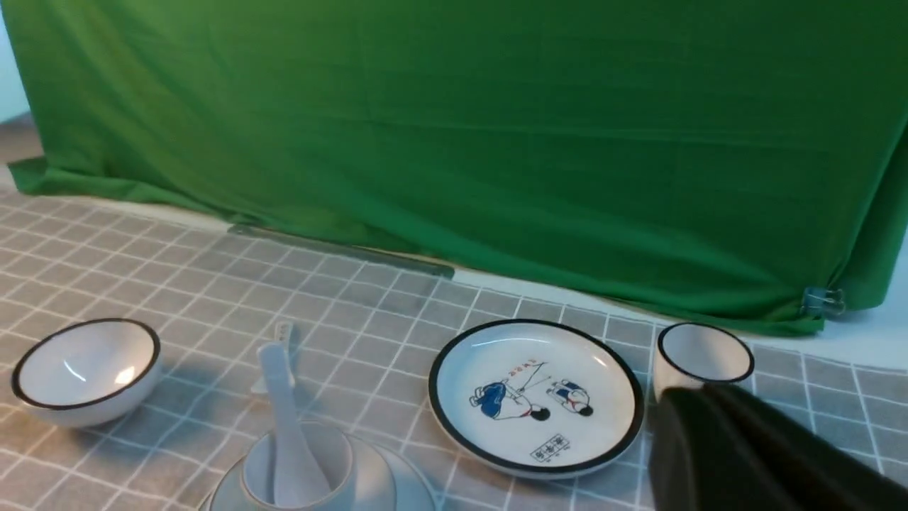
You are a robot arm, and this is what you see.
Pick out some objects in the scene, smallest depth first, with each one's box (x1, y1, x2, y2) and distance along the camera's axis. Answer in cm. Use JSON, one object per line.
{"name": "white spoon", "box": [258, 342, 331, 508], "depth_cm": 43.0}
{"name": "white cup", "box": [653, 323, 754, 400], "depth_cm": 55.6}
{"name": "white bowl", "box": [11, 319, 162, 427], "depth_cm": 56.6}
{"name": "white plate", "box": [428, 319, 643, 479], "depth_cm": 58.3}
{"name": "green cloth", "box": [3, 0, 908, 335], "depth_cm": 62.0}
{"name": "white spoon", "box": [250, 321, 295, 395], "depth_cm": 65.1}
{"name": "metal clamp", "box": [800, 287, 847, 317], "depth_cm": 66.1}

